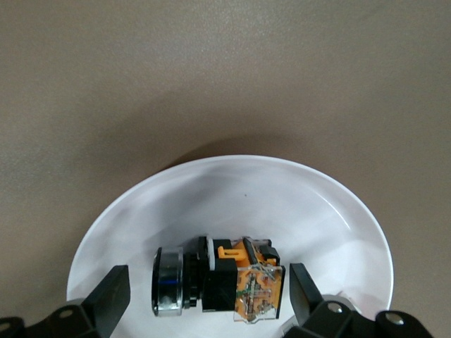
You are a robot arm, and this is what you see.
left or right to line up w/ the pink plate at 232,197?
right
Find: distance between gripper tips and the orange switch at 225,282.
0.029 m
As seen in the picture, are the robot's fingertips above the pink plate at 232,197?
no
